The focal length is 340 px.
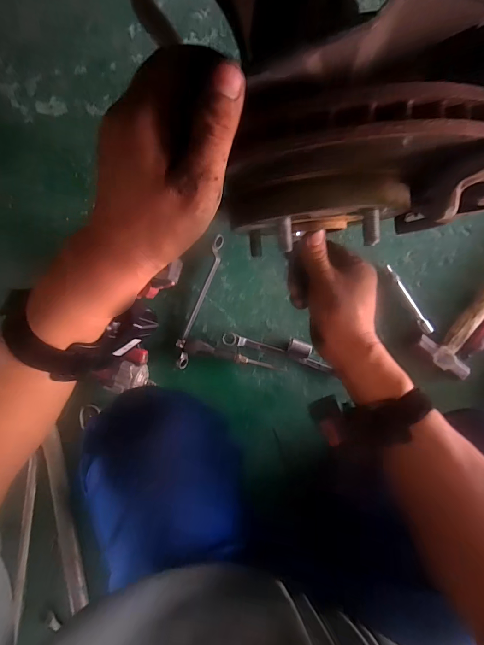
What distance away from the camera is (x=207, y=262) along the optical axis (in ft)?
2.10

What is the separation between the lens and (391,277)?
636mm

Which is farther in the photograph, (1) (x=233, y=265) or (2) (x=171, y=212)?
(1) (x=233, y=265)

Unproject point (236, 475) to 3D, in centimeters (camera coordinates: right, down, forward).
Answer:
(-1.2, 28.7, 65.5)

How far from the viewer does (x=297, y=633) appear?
247mm

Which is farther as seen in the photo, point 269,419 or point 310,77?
point 269,419

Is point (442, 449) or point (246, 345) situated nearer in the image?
point (442, 449)

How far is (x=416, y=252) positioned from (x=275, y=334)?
0.999ft

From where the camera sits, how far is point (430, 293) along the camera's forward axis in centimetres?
66.3

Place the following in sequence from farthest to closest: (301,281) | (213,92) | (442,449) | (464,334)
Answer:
(464,334)
(301,281)
(442,449)
(213,92)

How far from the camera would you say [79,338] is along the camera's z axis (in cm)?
22.0

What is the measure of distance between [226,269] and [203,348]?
0.16 meters

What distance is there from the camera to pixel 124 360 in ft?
1.97

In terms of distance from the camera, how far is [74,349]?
22.5cm

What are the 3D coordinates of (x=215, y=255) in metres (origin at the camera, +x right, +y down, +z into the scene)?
(-0.050, -0.128, 0.631)

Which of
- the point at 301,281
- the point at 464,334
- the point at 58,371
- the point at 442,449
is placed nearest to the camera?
the point at 58,371

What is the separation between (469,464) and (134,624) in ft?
0.90

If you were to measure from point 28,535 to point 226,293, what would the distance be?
59.7cm

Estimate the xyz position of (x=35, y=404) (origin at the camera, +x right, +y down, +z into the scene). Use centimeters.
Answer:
(-14.7, 5.8, 23.6)

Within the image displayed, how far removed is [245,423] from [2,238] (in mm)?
605

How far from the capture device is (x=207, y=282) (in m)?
0.64

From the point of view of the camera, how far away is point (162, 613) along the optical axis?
26.8 centimetres

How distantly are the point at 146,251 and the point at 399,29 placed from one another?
0.18 meters
